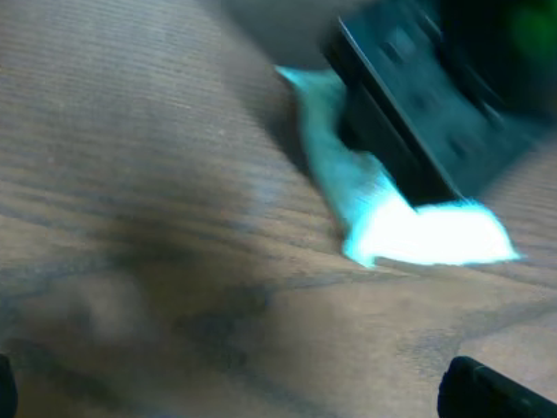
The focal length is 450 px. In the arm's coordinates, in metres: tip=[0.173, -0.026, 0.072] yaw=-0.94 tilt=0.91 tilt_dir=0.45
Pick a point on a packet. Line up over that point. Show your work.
Packet: pixel (386, 210)
Spot straight below the gripper: (167, 401)
Error right in the picture ~ 0.106 m
Error up in the picture ~ 0.094 m
Picture right, in the arm's axes = (cos(yaw), sin(yaw)) = (cos(-0.94), sin(-0.94)) = (0.590, -0.808)
Picture up, in the arm's axes = (-sin(yaw), cos(yaw)) = (0.808, 0.590)
Move = error right * picture right + error up * picture up = 0.106 * (0.590, -0.808) + 0.094 * (0.808, 0.590) = (0.138, -0.030) m
New position = tip + move = (0.173, -0.026) + (0.138, -0.030) = (0.311, -0.056) m
Length of the move = sqrt(0.138**2 + (-0.030)**2) = 0.141 m
Already lined up (within 0.02 m)? 0.141 >= 0.02, so no
